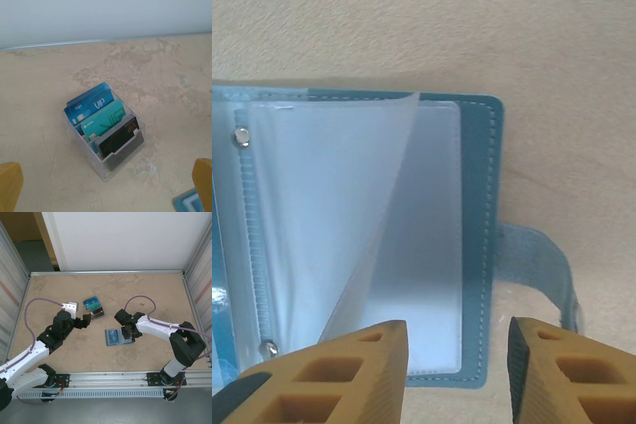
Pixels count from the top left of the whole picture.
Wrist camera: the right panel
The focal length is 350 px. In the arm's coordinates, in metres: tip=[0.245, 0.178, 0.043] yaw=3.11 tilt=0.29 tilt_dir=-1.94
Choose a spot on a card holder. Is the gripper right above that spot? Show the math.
Card holder: at (494, 176)
Going straight down, the gripper lands at: (453, 292)
Offset right in the picture ≈ 0.013 m
Offset up in the picture ≈ 0.040 m
Picture right, in the arm's axes = (cos(yaw), sin(yaw)) = (cos(3.11), sin(3.11)) = (-1.000, 0.032)
Picture up, in the arm's axes = (-sin(yaw), cos(yaw)) = (-0.032, -1.000)
Move = offset right × picture right + offset up × picture up = 0.013 × (-1.000, 0.032) + 0.040 × (-0.032, -1.000) = (-0.014, -0.040) m
New position = tip + move = (0.245, 0.178) + (-0.014, -0.040) = (0.231, 0.138) m
Length of the move = √((-0.014)² + (-0.040)²) = 0.042 m
Lined up (within 0.02 m)? 0.042 ≥ 0.02, so no
